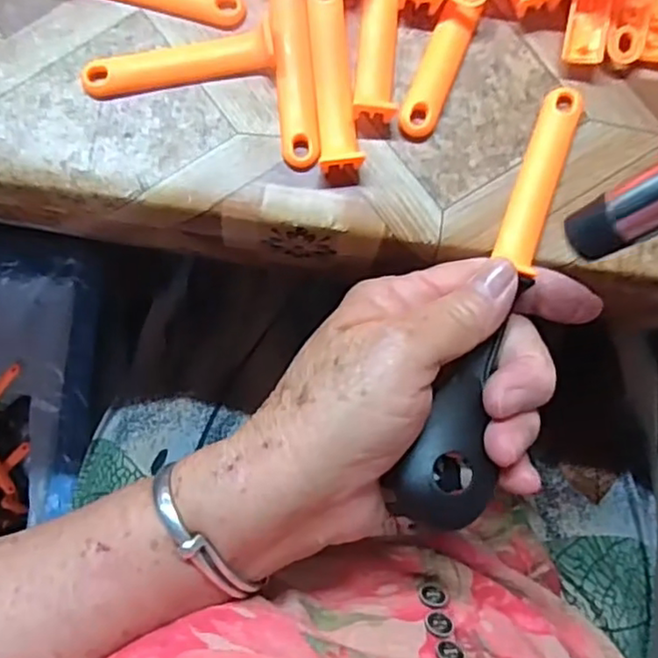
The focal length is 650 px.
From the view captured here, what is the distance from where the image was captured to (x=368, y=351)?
215 mm

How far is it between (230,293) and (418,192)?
0.170 m

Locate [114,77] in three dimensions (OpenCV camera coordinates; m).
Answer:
(-0.084, -0.098, 0.255)

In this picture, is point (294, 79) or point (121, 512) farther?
point (294, 79)

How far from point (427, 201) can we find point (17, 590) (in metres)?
0.205

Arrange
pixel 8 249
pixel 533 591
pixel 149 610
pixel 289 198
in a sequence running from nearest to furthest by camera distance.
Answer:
pixel 149 610 → pixel 289 198 → pixel 533 591 → pixel 8 249

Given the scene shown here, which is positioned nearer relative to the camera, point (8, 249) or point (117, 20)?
point (117, 20)

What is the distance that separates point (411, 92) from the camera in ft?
0.858

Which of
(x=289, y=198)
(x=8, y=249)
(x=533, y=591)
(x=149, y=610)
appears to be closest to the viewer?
(x=149, y=610)

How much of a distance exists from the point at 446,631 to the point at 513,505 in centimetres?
14.3

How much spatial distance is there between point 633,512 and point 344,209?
27.1cm

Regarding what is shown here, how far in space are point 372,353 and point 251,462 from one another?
54 millimetres

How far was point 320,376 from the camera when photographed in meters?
0.217

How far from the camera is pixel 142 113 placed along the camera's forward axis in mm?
258

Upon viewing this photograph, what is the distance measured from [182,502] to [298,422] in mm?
49

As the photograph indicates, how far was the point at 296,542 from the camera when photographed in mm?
223

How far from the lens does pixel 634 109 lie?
0.881 feet

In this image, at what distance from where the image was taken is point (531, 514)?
0.387 m

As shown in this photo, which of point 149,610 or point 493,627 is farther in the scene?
point 493,627

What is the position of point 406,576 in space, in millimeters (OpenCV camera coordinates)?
(34, 109, 283)

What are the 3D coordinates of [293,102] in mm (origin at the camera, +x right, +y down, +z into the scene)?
(-14, -87, 260)

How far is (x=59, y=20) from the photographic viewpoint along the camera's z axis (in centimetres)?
26.2

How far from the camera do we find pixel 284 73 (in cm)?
26.1
